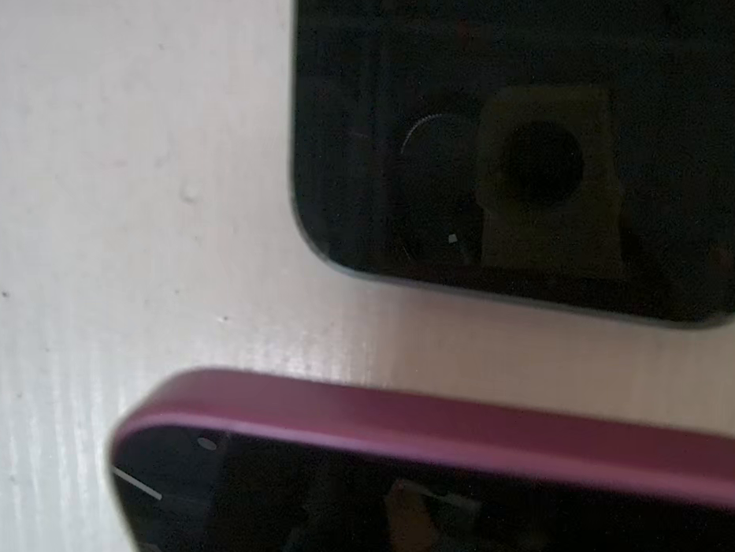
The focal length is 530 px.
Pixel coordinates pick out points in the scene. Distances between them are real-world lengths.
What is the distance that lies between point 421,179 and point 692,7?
0.130 ft

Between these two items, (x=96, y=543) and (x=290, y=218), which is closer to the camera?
(x=290, y=218)

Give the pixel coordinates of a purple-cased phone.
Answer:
[491,415]

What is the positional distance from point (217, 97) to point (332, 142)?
23 millimetres

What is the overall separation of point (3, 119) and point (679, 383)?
4.72 inches

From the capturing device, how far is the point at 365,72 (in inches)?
3.07

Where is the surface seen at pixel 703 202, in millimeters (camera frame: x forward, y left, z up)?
(66, -45, 9)

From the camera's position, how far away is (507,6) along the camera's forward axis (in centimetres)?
7.1

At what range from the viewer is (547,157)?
7.2cm

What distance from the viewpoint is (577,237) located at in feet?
0.237

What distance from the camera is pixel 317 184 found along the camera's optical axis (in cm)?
8.3

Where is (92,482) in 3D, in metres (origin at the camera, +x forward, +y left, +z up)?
(0.113, 0.054, -0.039)

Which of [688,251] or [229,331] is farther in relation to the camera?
[229,331]

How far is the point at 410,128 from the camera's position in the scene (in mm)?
77

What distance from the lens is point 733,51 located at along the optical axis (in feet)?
0.207

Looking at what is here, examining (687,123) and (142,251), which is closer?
(687,123)

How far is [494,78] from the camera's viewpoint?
0.073 meters

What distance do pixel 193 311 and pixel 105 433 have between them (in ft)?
0.105
